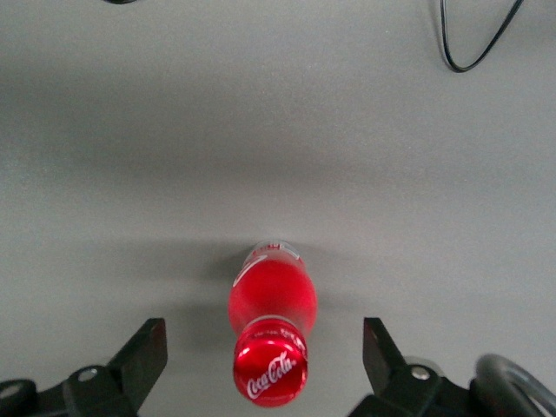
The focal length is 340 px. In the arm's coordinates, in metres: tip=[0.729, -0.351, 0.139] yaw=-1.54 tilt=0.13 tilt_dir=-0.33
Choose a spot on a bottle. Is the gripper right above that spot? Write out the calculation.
Bottle: pixel (269, 334)
Going straight down, the gripper lands at: (260, 323)
Offset right in the picture ≈ 0.004 m
Offset up in the picture ≈ 0.010 m (as if seen from straight overhead; perspective puts the point's pixel below the landing spot)
Picture right, in the arm's axes = (cos(yaw), sin(yaw)) = (cos(-1.54), sin(-1.54)) = (0.031, -1.000)
Picture up, in the arm's axes = (-sin(yaw), cos(yaw)) = (1.000, 0.031)
Move = offset right × picture right + offset up × picture up = 0.004 × (0.031, -1.000) + 0.010 × (1.000, 0.031) = (0.010, -0.004) m
Target = tip + move = (0.729, -0.351) + (0.010, -0.004) = (0.739, -0.355) m
Length of the move = √(0.010² + (-0.004)²) = 0.011 m
Lined up (within 0.02 m)? 0.011 < 0.02, so yes
